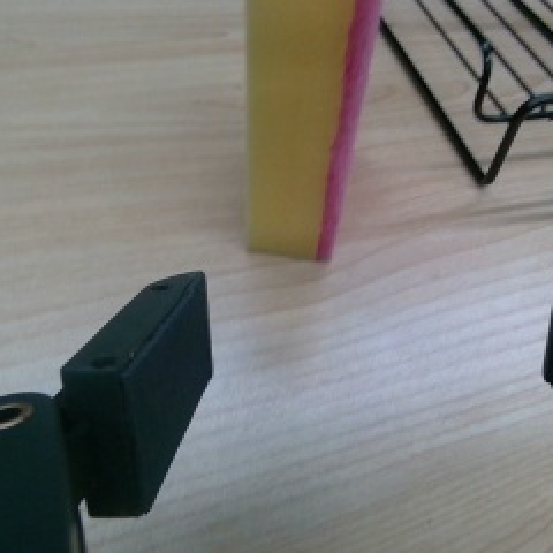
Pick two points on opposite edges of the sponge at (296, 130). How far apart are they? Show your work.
True span ~ 3.0 cm
Edge pixels: (250, 130), (355, 130)
Span in pixels = 355 - 250 = 105 px
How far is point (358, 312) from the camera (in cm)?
17.3
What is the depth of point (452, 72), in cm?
27.0
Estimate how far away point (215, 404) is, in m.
0.15
